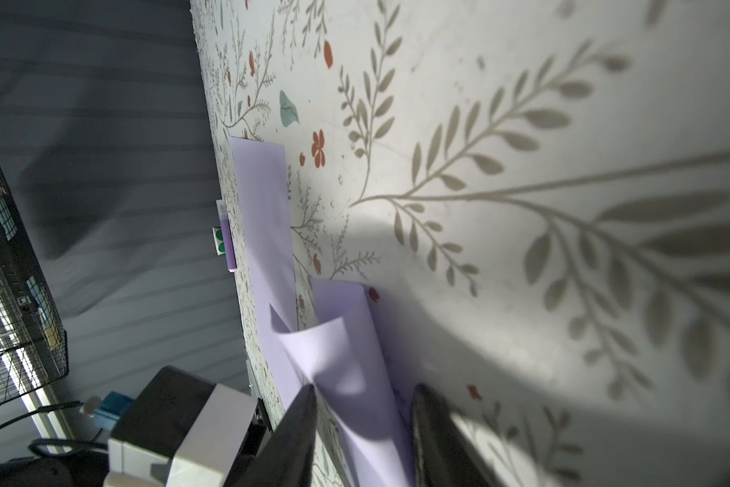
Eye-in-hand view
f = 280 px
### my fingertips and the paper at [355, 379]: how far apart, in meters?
around 0.014 meters

